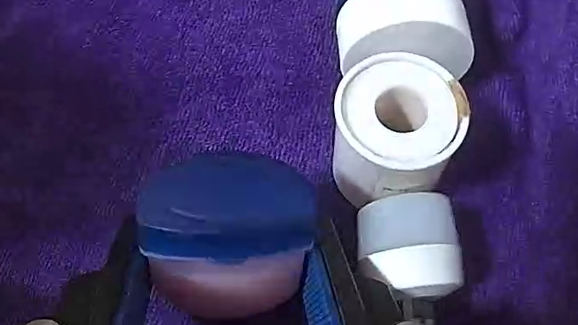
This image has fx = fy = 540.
Query: Swinging the camera to the left, is the white cylinder at (400, 112) lost from view later or earlier than the middle of the current shot?
Result: earlier
Query: In this frame rotated by 180 degrees, is the blue lid to the right or left of the white cylinder at (400, 112)?
Result: right
Query: If each object's y is its pixel distance from the top edge of the image, which is farther from zero, the white cylinder at (400, 112) or the blue lid?
Result: the blue lid
